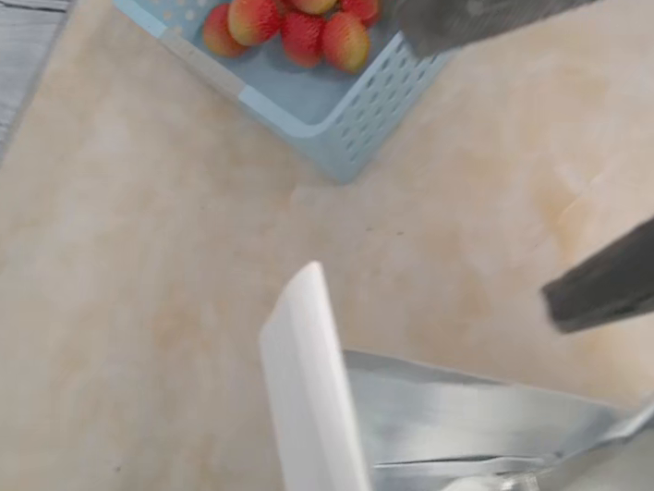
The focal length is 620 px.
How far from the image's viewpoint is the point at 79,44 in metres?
0.548

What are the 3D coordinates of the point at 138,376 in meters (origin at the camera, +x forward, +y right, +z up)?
(0.430, -0.127, -0.086)

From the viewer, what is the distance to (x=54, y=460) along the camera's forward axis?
424 millimetres

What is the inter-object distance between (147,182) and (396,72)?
0.207 meters

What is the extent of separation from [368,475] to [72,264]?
16.61 inches

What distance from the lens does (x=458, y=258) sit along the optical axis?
0.405 meters

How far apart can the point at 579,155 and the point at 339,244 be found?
0.171 meters

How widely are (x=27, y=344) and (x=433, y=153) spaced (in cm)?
31.9

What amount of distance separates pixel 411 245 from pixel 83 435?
0.826ft

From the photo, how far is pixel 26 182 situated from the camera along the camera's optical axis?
512 millimetres

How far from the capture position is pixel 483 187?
16.42 inches

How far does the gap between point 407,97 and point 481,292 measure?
13.9 cm

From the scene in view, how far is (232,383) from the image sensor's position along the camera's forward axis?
412mm

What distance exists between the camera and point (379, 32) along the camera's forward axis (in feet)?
1.541

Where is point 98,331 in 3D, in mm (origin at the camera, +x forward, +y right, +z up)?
(449, -160, -59)

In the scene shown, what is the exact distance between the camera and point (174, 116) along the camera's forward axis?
1.635 ft

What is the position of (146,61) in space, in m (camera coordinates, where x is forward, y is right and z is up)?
(0.524, -0.146, 0.140)

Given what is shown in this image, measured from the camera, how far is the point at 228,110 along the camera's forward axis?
487 mm
